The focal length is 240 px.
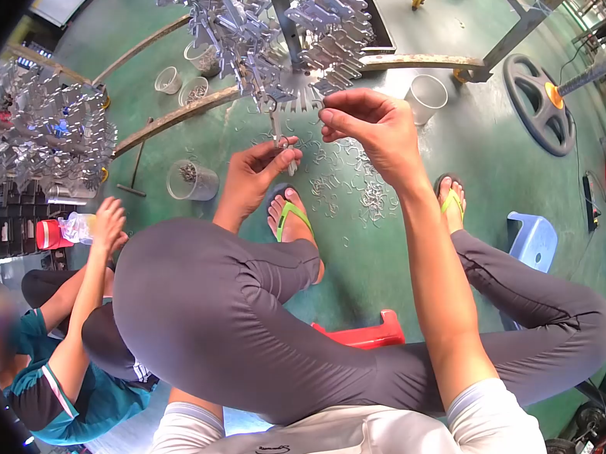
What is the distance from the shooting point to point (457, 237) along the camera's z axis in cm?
48.7

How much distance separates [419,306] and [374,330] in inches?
10.86

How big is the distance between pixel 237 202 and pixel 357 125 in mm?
190

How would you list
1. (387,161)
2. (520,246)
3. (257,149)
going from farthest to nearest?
(520,246), (257,149), (387,161)

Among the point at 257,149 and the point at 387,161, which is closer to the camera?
the point at 387,161

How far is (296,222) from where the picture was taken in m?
0.59

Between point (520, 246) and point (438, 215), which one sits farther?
point (520, 246)

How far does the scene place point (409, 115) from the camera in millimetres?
224

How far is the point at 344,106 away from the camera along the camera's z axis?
0.24m

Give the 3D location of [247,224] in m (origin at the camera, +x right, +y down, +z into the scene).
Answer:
(-0.154, -0.006, 0.649)

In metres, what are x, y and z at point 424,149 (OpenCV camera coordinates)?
(0.349, -0.227, 0.596)

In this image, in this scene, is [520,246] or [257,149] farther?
[520,246]

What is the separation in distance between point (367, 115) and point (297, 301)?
1.753ft

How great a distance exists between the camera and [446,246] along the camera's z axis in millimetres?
251

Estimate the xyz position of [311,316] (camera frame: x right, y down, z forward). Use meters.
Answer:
(0.022, 0.258, 0.651)

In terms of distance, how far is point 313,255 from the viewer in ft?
1.70

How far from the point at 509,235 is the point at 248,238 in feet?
2.72

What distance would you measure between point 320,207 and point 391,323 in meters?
0.36

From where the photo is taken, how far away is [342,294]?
635 mm

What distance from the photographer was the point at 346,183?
628mm

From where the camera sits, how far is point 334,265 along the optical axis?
0.64 m

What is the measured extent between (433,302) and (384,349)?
0.17 meters

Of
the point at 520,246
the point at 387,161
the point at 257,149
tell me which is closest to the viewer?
the point at 387,161
